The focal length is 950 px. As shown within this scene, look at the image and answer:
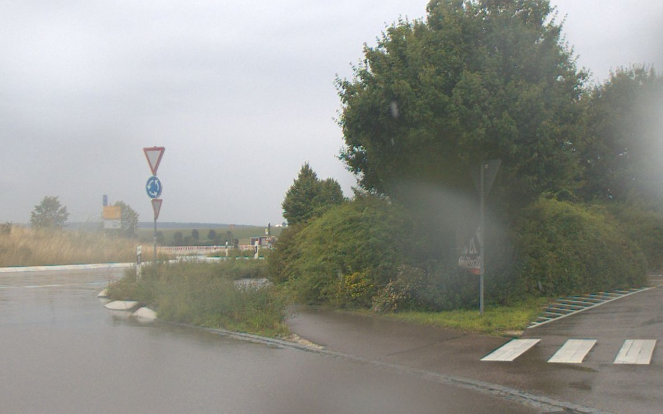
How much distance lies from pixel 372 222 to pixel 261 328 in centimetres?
666

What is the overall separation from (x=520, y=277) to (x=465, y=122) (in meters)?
3.99

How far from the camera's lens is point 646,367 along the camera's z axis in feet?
35.0

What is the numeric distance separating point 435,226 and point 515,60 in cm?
529

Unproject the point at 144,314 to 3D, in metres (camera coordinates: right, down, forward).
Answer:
(-3.86, 2.11, 19.52)

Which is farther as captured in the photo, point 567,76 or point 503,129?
point 567,76

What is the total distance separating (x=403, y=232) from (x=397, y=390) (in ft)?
41.4

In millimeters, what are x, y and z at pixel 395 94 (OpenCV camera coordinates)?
(1191, -2007, 17892)

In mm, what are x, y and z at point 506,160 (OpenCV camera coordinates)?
(3242, -818, 17726)

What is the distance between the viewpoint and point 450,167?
19063mm

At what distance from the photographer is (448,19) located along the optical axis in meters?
18.1

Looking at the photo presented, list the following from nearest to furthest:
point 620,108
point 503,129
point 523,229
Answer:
point 503,129 < point 523,229 < point 620,108

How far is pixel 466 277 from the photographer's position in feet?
61.6

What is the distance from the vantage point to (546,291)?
2095 cm

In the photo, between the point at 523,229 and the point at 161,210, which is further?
the point at 161,210

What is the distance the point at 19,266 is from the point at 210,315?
22.3 metres

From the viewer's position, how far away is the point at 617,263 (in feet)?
73.7

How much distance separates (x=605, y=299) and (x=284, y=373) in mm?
10550

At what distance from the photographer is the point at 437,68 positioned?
17.4 meters

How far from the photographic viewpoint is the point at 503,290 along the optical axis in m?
19.0

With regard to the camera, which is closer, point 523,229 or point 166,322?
point 166,322

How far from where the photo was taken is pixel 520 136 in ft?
57.0

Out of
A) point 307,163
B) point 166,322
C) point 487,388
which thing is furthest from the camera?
point 307,163
